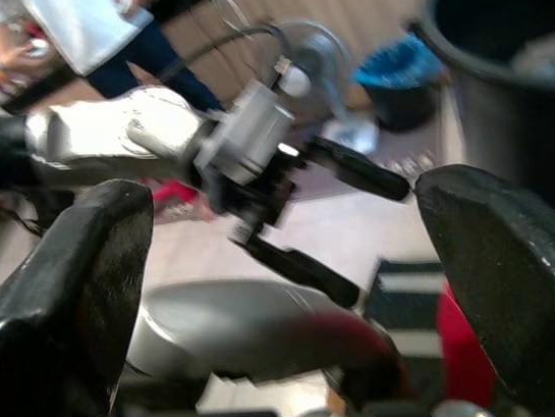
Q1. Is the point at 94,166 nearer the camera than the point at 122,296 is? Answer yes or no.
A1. No.

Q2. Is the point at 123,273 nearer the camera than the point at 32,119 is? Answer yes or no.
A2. Yes.

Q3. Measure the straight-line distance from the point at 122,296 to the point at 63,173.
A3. About 25.1 centimetres apart.

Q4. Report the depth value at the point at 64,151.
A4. It's roughly 28.6 centimetres from the lens.

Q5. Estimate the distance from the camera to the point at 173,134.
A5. I'd say 26.5 centimetres.

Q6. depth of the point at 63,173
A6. 29.3 centimetres or so.

